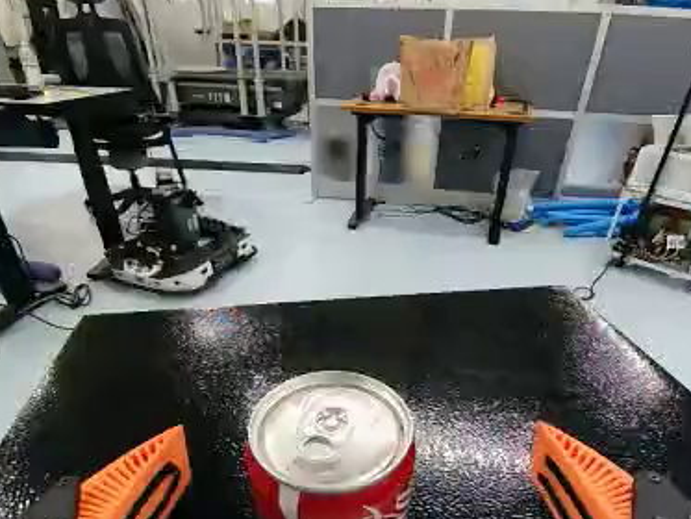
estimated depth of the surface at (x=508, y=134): 2.67 m
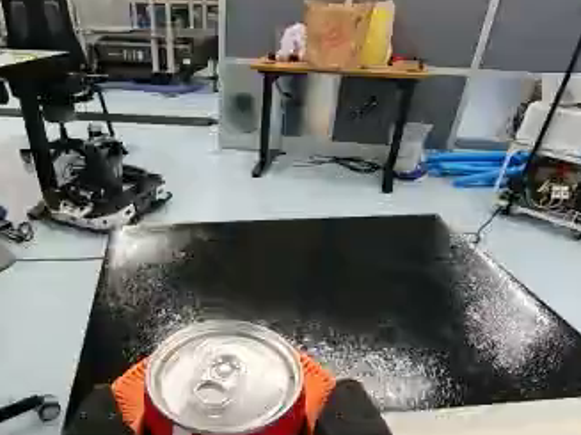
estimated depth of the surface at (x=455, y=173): 3.27 m
